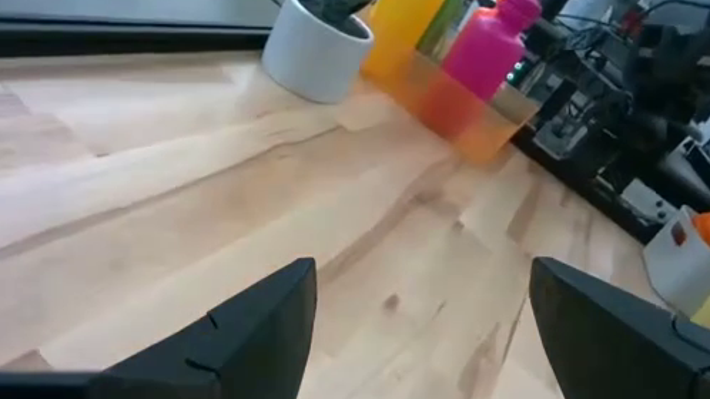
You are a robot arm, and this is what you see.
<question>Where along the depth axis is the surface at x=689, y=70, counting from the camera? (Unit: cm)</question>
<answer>46.5 centimeters</answer>
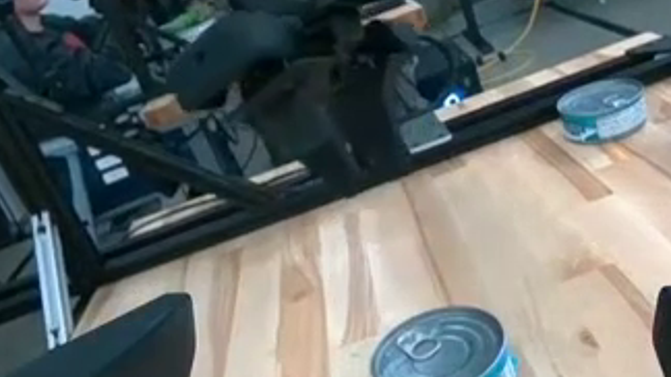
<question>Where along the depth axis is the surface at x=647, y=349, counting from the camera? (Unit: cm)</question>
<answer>38.9 centimeters</answer>
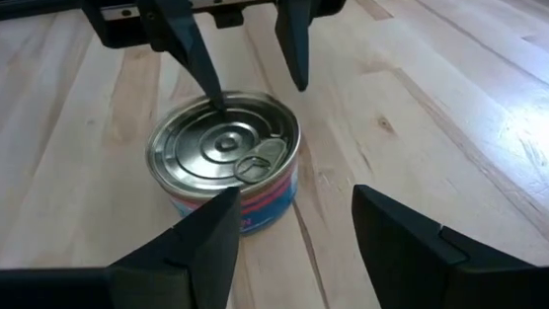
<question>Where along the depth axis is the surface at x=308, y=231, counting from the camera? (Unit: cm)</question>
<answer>18.3 centimeters</answer>
